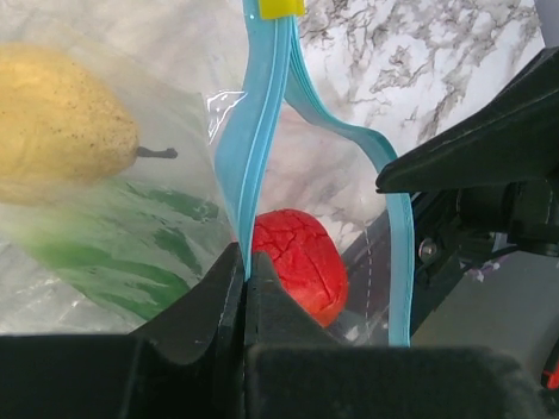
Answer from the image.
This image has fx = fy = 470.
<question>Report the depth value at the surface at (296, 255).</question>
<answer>22.4 cm.</answer>
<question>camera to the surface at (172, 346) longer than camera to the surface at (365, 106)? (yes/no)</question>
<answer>No.</answer>
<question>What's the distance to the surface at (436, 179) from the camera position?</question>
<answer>17.8 cm.</answer>
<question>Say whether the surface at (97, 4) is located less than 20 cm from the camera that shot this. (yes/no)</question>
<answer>No.</answer>
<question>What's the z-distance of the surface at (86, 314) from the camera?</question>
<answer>30.9 cm.</answer>
